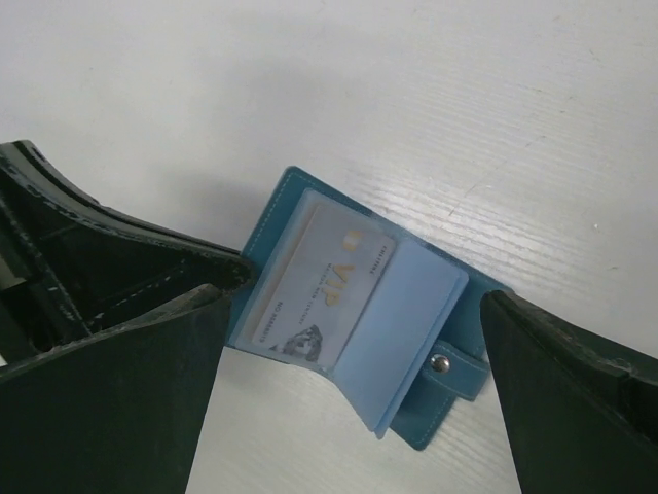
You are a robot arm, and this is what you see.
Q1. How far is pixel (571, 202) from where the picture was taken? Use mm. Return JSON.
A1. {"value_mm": 231}

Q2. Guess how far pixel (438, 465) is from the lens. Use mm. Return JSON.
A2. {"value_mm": 243}

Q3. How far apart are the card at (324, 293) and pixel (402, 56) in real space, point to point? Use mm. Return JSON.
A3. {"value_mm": 161}

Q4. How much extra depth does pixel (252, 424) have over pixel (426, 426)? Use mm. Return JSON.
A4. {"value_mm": 53}

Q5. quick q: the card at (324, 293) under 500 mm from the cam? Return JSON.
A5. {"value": true}

